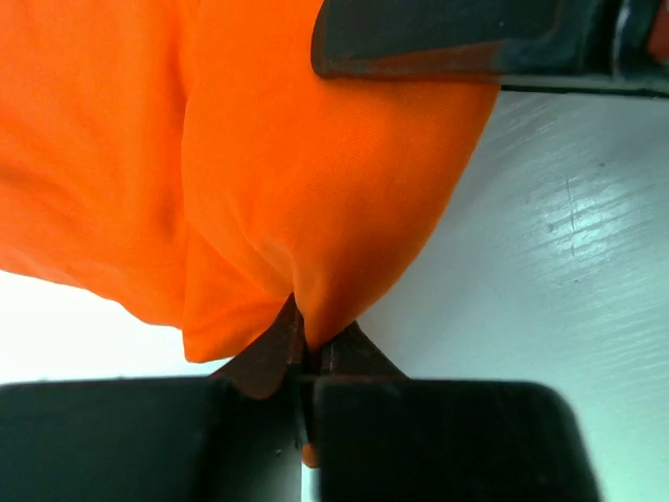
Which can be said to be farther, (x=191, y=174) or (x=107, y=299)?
(x=107, y=299)

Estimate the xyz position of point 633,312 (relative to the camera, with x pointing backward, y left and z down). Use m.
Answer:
(-0.145, -0.106, 0.020)

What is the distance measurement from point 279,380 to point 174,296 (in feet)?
0.355

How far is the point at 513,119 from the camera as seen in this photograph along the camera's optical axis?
0.458 feet

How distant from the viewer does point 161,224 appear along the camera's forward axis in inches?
6.22

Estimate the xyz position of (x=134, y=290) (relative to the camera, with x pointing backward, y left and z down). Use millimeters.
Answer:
(-168, 84, 14)

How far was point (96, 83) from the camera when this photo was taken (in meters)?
0.152

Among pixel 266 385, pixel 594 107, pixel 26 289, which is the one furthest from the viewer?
pixel 26 289

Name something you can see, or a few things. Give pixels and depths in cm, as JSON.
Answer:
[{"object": "orange-red t-shirt", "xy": [261, 188], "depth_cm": 11.1}]

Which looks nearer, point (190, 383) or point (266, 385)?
point (190, 383)

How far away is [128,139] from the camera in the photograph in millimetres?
152

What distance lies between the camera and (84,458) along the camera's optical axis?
0.030m

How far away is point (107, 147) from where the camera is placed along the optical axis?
157 millimetres

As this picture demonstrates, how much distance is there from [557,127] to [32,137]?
202 mm

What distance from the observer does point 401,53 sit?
2.81 inches

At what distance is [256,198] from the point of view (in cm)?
11.2

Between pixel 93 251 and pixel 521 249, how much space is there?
0.552 ft

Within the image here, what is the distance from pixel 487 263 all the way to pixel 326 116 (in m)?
0.086
